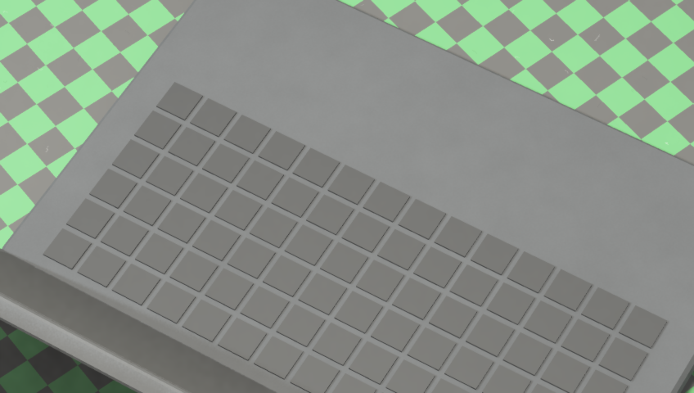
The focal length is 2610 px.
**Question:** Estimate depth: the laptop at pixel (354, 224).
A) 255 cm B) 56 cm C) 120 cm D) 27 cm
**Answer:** C

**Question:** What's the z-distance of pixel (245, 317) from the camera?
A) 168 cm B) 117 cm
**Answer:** B

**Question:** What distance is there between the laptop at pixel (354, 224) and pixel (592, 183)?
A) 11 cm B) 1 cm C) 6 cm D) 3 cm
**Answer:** A

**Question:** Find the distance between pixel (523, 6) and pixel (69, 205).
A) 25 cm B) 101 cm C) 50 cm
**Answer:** A

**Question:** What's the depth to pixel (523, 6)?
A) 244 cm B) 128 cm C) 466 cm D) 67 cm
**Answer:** B

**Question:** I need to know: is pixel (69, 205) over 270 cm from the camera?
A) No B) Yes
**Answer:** A

